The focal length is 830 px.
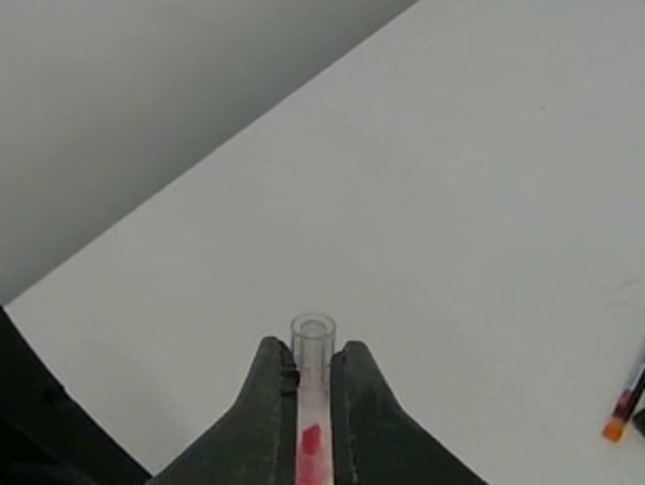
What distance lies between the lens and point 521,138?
608 millimetres

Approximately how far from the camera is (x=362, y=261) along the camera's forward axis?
1.928ft

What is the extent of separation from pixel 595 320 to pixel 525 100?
20.5 cm

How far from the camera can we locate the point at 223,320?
0.597 m

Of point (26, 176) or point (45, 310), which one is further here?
point (26, 176)

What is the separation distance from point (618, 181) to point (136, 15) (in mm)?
423

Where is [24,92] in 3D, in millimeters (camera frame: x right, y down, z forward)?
(-252, -127, 701)

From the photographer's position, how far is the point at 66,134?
741 mm

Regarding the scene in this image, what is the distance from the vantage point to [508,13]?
70.1cm

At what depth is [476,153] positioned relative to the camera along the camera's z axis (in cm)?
61.3

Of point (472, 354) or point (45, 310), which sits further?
point (45, 310)

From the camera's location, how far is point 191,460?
9.1 cm

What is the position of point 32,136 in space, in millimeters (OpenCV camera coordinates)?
(-253, -92, 725)

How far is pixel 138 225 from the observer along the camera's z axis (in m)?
0.692

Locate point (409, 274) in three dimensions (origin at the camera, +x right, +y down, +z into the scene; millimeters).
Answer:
(59, 22, 567)

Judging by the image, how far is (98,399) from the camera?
59.1cm

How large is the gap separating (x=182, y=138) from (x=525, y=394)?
1.484 ft

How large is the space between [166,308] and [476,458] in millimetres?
266

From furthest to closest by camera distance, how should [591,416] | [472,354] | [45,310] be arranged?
[45,310] → [472,354] → [591,416]

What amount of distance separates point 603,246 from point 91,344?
0.373 m

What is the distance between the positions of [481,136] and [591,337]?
0.193m

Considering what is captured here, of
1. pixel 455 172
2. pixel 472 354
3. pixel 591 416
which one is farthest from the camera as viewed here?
pixel 455 172
